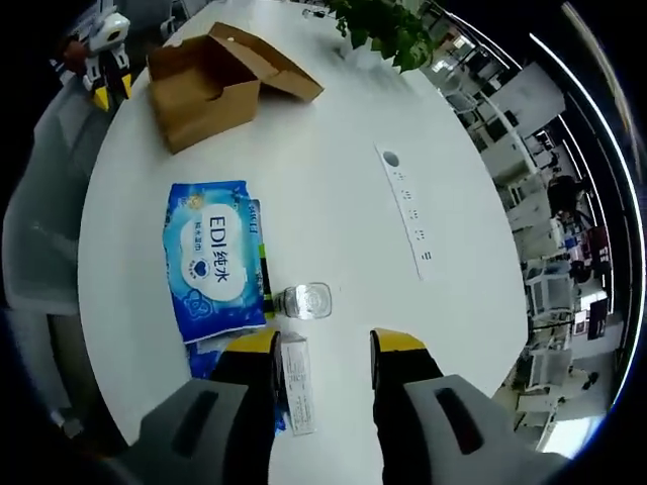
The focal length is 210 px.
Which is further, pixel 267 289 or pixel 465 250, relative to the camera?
pixel 465 250

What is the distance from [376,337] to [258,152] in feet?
1.028

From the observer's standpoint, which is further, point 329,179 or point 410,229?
point 410,229

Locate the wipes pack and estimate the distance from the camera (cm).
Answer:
[214,271], 20.5 cm

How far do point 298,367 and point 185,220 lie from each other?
201mm

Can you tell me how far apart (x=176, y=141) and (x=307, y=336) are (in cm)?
33.6

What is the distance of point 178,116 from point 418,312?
0.474m

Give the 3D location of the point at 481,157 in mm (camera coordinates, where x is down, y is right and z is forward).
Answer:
(-1131, 2166, 2191)

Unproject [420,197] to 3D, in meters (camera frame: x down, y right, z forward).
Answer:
(-0.086, 0.199, 0.407)

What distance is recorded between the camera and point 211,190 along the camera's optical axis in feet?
0.746

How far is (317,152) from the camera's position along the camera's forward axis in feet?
1.144

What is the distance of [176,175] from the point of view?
0.250 meters

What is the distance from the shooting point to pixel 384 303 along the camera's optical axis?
307 mm

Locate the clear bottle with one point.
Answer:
(306, 301)

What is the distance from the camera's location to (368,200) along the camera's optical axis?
0.354m

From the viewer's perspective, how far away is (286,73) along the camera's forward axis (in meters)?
0.246

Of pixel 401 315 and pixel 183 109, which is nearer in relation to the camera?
pixel 183 109

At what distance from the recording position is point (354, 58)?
0.497 m

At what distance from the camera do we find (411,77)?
69.0cm

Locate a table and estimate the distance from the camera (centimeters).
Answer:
(334, 232), 31.2 centimeters
